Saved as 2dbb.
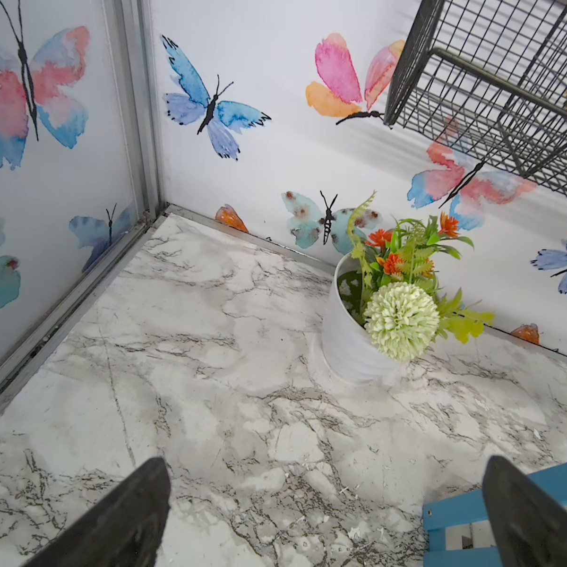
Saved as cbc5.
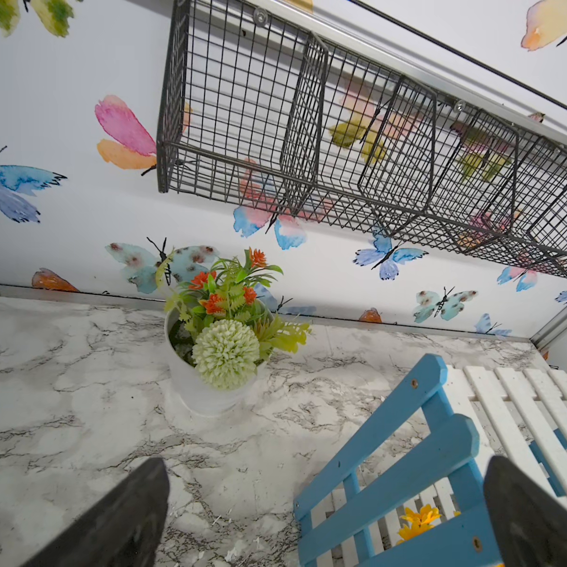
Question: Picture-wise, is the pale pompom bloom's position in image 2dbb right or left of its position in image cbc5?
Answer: right

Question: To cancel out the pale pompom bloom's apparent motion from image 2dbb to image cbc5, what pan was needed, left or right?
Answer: left

